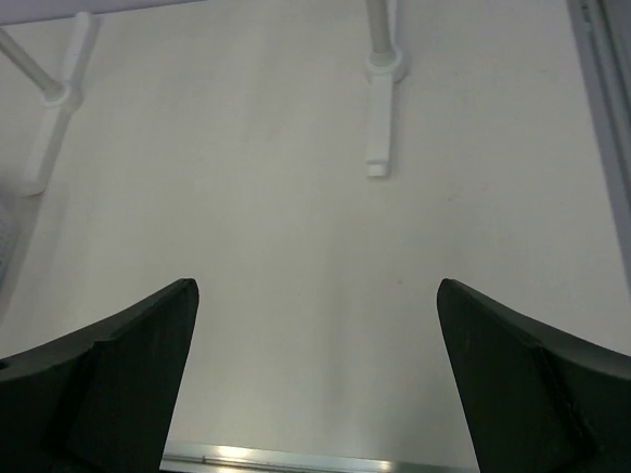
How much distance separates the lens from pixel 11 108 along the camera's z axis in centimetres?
73.7

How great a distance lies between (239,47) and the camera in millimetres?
692

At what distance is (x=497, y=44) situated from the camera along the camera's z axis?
599mm

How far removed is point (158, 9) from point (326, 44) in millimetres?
344

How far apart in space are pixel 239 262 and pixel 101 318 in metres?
0.194

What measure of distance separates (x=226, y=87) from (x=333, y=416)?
502mm

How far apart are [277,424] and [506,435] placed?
409mm

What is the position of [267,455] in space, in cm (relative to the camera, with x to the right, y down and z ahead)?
(-5.2, 23.4, 45.2)

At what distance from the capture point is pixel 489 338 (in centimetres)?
10.5

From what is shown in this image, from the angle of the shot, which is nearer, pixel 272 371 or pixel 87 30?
pixel 272 371

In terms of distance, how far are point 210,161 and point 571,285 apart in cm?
48.7

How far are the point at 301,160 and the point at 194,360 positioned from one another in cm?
29.3

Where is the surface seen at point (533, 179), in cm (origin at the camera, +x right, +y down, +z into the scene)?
(26.8, -7.1, 51.4)

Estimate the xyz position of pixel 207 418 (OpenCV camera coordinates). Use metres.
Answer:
(-0.121, 0.205, 0.478)

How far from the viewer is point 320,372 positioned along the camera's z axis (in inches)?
18.67

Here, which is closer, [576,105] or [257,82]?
[576,105]

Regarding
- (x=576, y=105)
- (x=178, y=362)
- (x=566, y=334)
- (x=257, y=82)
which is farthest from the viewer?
(x=257, y=82)

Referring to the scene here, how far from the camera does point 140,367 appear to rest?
104mm

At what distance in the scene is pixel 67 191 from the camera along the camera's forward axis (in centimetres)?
64.2

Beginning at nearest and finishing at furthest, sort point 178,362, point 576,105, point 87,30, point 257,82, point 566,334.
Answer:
1. point 566,334
2. point 178,362
3. point 576,105
4. point 257,82
5. point 87,30

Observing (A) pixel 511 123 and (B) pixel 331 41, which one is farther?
(B) pixel 331 41

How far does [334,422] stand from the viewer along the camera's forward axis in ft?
1.483

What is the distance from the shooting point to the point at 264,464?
0.449 meters
